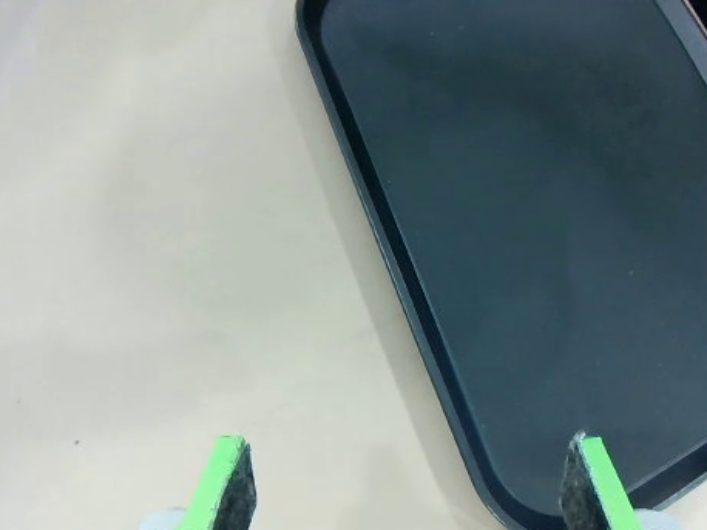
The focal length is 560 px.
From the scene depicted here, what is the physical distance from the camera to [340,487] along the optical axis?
0.764 ft

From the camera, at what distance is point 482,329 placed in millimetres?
253

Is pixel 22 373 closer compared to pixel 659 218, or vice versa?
pixel 22 373

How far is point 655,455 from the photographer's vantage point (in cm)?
24.1

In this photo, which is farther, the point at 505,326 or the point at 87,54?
the point at 87,54

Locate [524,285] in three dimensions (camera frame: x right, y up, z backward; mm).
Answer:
(82, -9, -260)

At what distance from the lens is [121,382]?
0.781 ft

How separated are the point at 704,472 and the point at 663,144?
7.42 inches

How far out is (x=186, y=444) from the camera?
0.233m

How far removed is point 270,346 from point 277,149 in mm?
97

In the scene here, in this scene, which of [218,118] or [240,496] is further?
[218,118]

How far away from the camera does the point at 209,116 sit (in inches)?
10.79

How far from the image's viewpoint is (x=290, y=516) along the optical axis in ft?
0.748

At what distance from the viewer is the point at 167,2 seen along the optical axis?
0.292m

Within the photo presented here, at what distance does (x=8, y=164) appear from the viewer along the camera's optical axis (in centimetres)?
26.1

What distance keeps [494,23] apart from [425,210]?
130 millimetres

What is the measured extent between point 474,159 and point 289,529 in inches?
7.83

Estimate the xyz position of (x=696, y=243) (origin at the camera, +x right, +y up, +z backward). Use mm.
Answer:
(194, 14, -274)

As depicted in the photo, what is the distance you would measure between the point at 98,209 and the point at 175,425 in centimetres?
11.2

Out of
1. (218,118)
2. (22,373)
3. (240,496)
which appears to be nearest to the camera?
(240,496)

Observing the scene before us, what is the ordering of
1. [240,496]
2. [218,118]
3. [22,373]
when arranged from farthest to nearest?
[218,118] → [22,373] → [240,496]

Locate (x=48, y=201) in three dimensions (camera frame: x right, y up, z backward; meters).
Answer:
(-0.158, 0.034, -0.257)

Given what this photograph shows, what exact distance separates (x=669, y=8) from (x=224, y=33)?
295 millimetres
